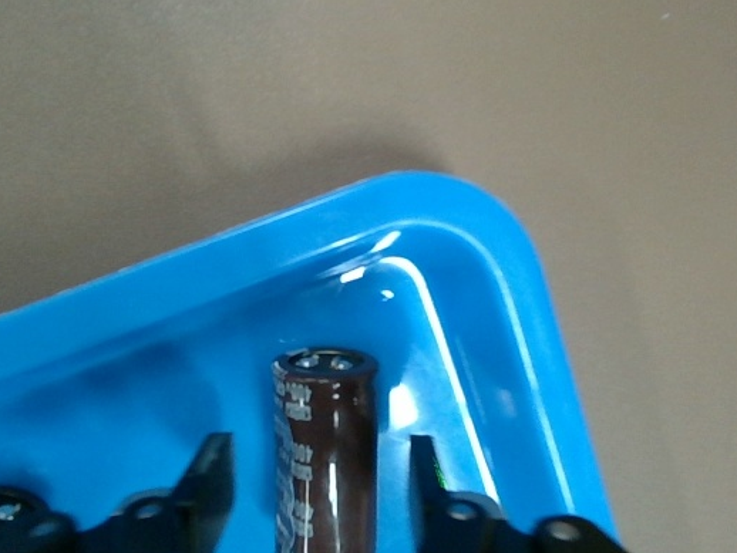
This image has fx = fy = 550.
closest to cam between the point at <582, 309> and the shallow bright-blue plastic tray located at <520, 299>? I'd say the shallow bright-blue plastic tray located at <520, 299>.
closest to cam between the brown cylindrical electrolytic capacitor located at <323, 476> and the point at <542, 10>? I'd say the brown cylindrical electrolytic capacitor located at <323, 476>.
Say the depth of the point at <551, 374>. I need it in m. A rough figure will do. The camera is 0.14m from the point at <551, 374>.
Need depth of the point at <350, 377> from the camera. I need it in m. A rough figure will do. 0.14m.
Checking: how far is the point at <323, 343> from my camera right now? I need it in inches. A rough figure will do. I'd estimate 7in.
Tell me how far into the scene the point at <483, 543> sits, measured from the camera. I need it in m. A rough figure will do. I'd say 0.11m.
